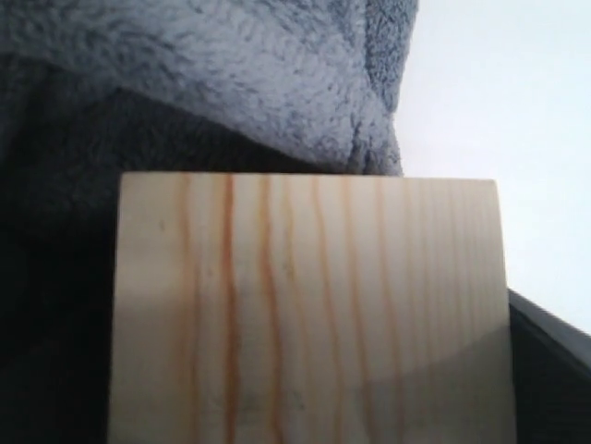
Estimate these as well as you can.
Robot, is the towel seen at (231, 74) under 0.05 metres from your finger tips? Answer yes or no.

no

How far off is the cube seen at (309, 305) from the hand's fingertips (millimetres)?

37

